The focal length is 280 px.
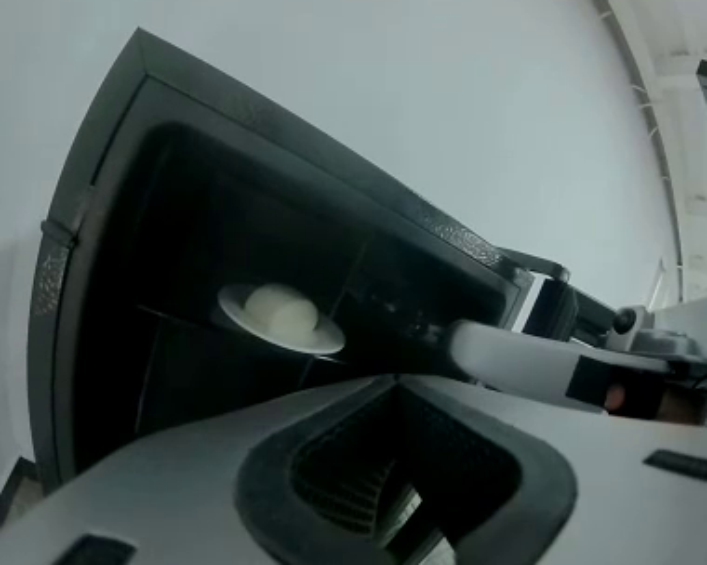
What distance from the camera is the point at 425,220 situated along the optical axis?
0.177m

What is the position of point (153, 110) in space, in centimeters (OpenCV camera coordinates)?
(-9.9, -7.7, 10.8)

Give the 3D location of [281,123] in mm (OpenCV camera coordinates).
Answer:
(-39, -79, 128)

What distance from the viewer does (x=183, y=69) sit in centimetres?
10.4

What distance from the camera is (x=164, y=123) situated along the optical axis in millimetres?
112

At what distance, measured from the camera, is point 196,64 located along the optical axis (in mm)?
105

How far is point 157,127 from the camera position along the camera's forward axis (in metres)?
0.112

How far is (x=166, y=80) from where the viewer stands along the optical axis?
103 mm

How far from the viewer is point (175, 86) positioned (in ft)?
0.347

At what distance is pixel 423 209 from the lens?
0.567 ft

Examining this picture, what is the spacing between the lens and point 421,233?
18.0 centimetres
